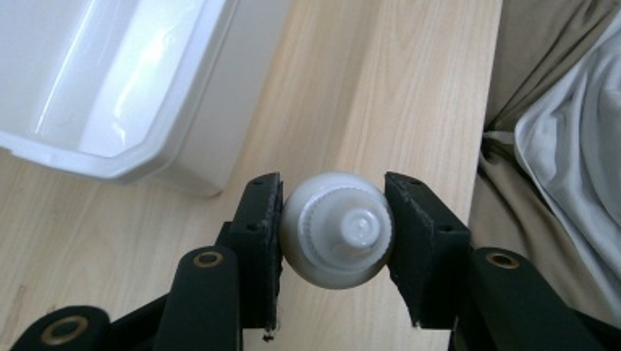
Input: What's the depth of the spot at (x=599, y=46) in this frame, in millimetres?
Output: The camera is 337 millimetres from the spot at (x=599, y=46).
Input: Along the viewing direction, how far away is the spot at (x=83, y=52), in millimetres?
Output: 270 millimetres from the camera.
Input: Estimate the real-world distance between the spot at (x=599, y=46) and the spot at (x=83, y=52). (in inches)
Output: They're about 18.0 inches apart.
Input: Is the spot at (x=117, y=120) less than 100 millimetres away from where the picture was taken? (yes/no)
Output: No
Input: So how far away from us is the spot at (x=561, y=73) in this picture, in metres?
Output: Estimated at 0.348 metres.
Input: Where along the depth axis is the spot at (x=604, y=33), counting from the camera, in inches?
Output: It's roughly 13.3 inches from the lens.
